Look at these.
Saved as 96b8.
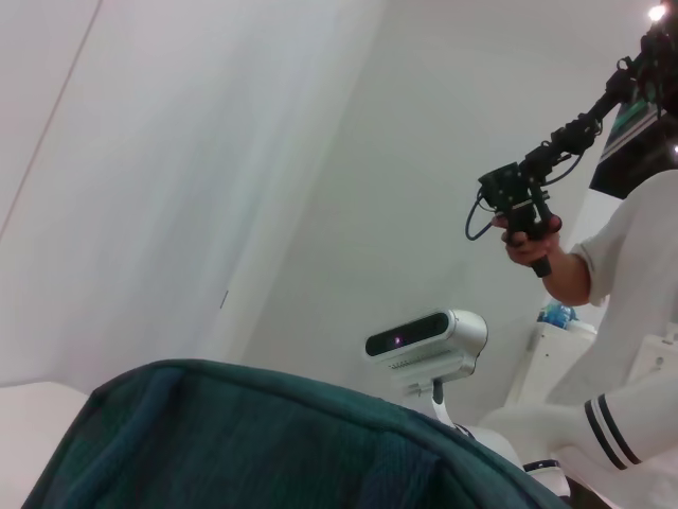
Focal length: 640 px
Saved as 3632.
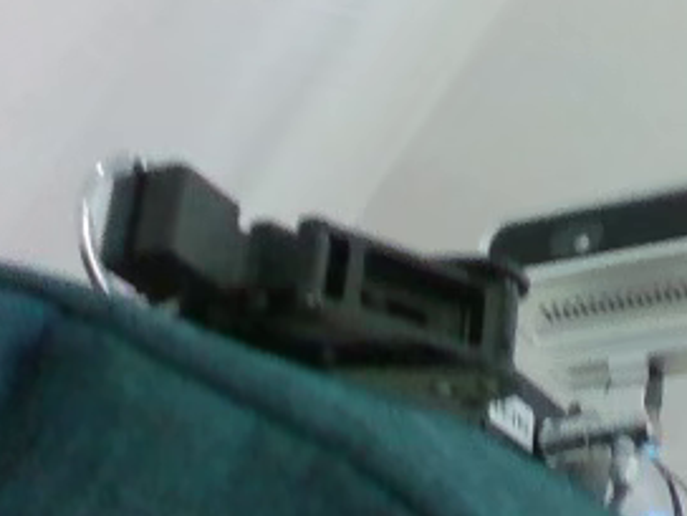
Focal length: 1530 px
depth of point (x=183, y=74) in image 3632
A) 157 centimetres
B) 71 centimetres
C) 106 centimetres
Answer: C) 106 centimetres
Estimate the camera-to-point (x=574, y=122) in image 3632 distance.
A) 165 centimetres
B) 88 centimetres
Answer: A) 165 centimetres
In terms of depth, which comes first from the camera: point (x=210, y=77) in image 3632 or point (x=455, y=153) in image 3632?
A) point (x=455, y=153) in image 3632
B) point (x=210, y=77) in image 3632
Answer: B) point (x=210, y=77) in image 3632
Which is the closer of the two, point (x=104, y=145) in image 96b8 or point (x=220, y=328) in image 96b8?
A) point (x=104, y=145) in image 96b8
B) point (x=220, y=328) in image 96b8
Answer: A) point (x=104, y=145) in image 96b8
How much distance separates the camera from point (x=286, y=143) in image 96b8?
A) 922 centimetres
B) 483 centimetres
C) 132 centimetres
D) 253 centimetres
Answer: C) 132 centimetres
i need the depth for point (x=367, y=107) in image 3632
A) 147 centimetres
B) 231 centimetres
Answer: A) 147 centimetres
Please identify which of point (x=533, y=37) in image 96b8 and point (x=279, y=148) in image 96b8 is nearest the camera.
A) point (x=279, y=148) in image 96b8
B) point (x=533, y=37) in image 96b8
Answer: A) point (x=279, y=148) in image 96b8
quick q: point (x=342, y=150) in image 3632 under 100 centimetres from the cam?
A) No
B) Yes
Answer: A) No
